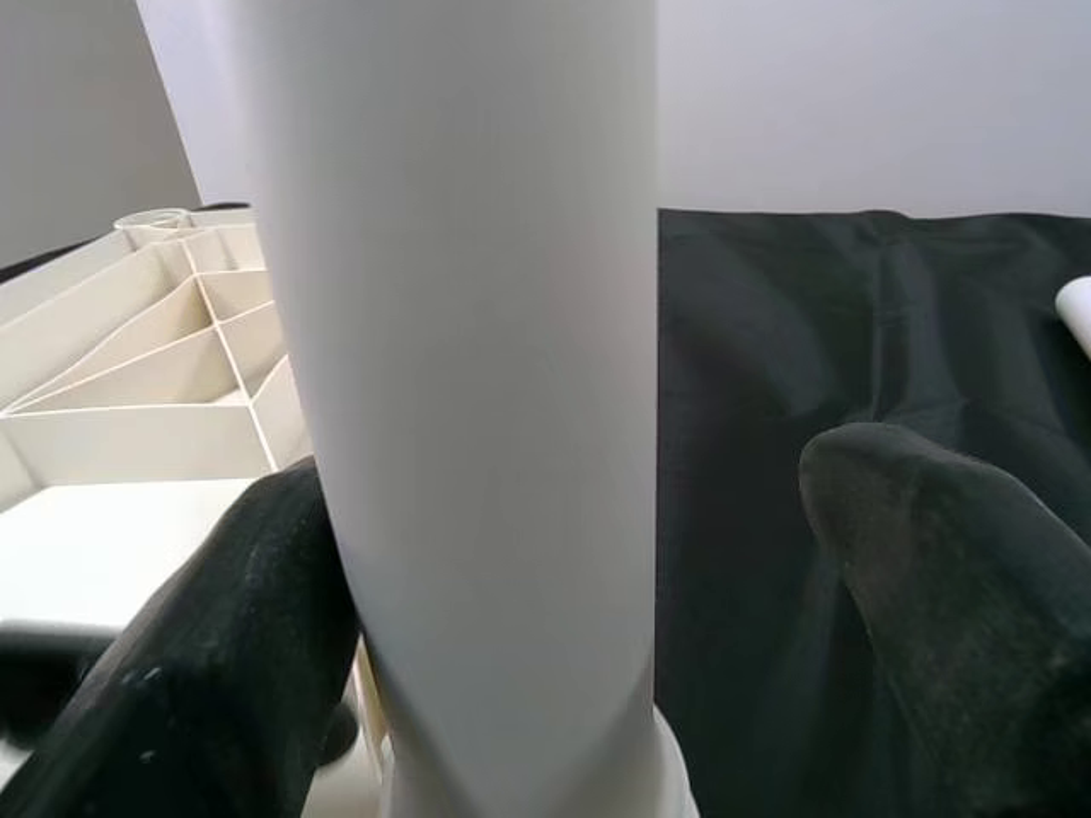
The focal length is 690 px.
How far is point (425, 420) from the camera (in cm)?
5.8
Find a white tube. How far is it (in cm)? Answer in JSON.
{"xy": [502, 418], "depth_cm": 5.8}
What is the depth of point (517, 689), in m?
0.069
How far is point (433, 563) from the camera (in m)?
0.063
